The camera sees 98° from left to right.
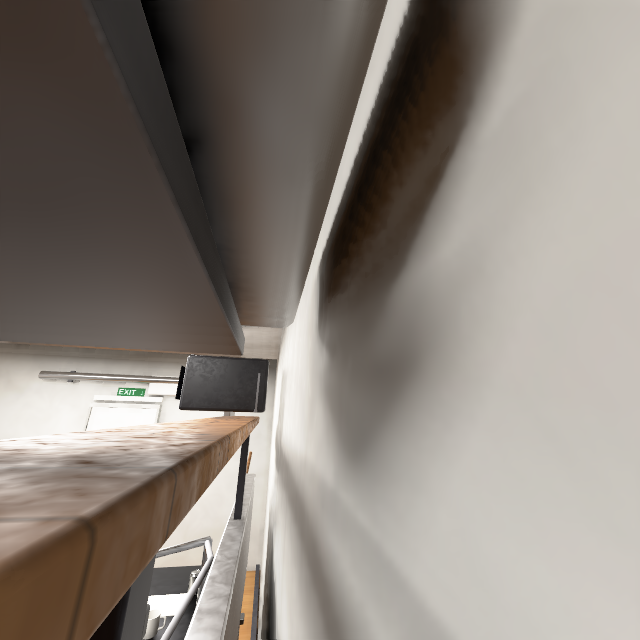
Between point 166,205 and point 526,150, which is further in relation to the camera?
point 166,205

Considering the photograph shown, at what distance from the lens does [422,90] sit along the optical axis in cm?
19.5

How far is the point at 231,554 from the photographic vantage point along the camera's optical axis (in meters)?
1.12

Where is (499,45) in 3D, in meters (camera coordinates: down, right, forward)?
(-0.122, 0.080, 0.124)

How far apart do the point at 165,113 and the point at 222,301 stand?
0.20 metres

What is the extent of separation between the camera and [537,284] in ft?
0.32

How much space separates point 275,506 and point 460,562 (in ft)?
5.81

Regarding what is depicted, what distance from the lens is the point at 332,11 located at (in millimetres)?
126

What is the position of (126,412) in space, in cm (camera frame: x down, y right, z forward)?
(138.8, -290.3, 417.7)

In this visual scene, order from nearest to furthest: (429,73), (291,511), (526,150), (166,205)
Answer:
(526,150), (166,205), (429,73), (291,511)

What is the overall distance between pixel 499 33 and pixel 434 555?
248mm

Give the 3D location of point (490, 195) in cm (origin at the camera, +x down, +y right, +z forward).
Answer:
(-5.5, 7.5, 12.2)

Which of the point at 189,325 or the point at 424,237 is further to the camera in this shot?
the point at 189,325

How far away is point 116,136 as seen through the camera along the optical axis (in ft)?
0.40

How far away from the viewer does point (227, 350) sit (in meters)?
0.55

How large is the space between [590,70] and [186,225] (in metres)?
0.20

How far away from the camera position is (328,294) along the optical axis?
1.608 feet

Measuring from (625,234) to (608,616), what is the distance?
9.7cm

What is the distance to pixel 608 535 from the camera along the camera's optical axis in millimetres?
71

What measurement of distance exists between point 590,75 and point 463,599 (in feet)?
0.65

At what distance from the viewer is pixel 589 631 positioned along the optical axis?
73 mm

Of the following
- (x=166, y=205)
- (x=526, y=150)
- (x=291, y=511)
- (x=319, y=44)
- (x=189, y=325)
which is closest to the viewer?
(x=526, y=150)
